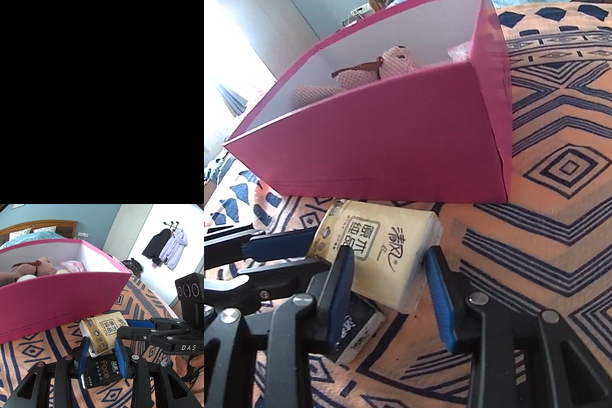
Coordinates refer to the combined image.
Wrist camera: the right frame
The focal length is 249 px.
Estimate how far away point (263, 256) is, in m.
0.15
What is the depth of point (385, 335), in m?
0.14
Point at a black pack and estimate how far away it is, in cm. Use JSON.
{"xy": [354, 329], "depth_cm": 13.6}
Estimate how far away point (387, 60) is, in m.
0.26
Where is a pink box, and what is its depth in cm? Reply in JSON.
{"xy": [390, 139], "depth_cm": 13.9}
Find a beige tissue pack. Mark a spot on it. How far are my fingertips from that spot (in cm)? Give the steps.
Where the fingertips would meet: pixel (390, 260), depth ≈ 12.9 cm
Beige tissue pack: pixel (378, 248), depth ≈ 12.4 cm
Ahead = object depth − fingertip depth = 12.4 − 12.9 = -0.5 cm
Right of the fingertips ≈ -0.6 cm
Down from the fingertips ≈ -0.8 cm
Distance = √(ahead² + right² + down²) = √((-0.5)² + (-0.6)² + (-0.8)²) = 1.1 cm
